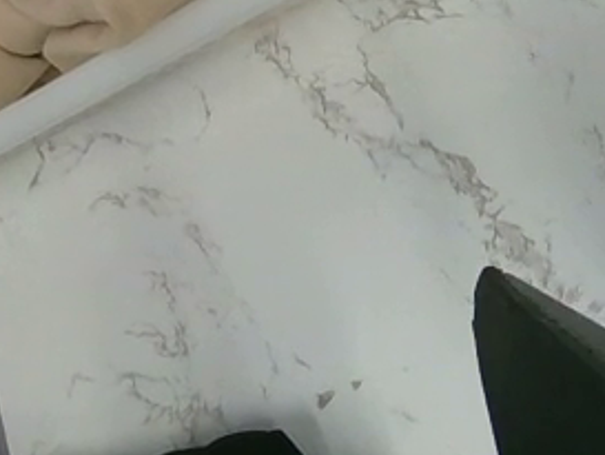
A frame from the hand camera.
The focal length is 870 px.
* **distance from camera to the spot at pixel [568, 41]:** 309 mm
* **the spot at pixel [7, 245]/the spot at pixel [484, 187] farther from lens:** the spot at pixel [7, 245]
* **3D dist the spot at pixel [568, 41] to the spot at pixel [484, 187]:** 59 mm
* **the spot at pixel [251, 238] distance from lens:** 362 mm
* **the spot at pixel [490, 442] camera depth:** 320 mm
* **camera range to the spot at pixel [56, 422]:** 404 mm
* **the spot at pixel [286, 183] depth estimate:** 355 mm
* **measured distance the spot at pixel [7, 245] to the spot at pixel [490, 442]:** 244 mm
